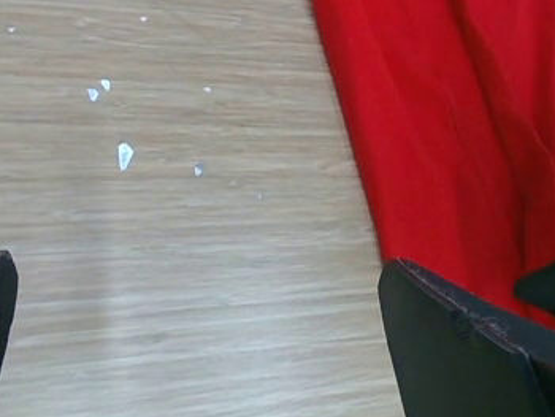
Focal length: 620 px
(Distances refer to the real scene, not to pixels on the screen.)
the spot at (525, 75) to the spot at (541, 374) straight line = 19 inches
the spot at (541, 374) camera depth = 3 inches
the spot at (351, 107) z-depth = 17 inches
